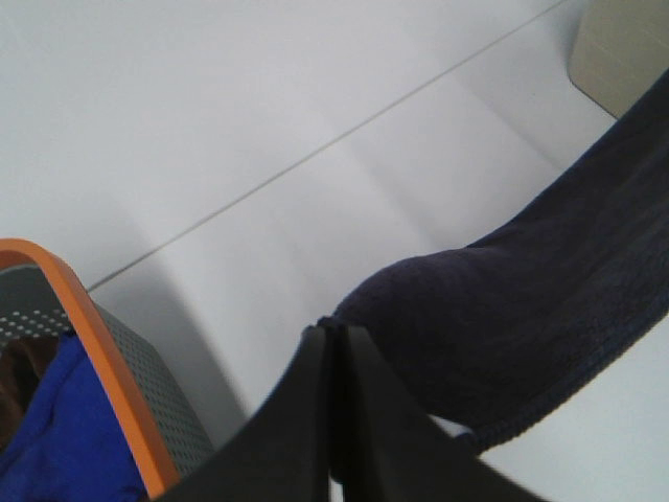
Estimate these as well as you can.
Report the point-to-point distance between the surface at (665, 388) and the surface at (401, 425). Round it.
Just about 0.47 m.
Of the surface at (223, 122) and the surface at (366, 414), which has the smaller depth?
Closer: the surface at (366, 414)
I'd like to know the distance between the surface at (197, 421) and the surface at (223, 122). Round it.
Straight line: 0.35 m.
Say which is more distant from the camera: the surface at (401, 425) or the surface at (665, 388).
The surface at (665, 388) is farther.
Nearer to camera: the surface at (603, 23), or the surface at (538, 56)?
The surface at (603, 23), I think.
